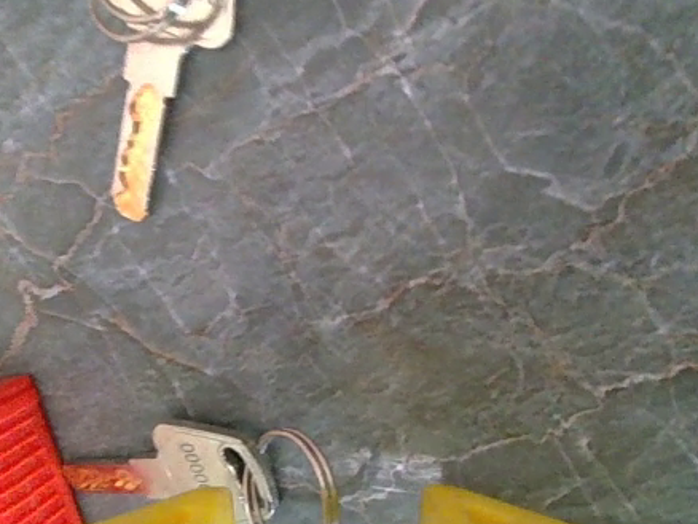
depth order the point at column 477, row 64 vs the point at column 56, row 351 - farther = point at column 56, row 351
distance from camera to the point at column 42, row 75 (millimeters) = 108
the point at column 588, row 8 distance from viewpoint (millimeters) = 74
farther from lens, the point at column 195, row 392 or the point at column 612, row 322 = point at column 195, row 392
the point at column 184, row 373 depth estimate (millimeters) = 112
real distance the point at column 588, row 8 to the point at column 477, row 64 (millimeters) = 14
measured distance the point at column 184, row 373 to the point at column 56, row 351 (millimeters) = 32
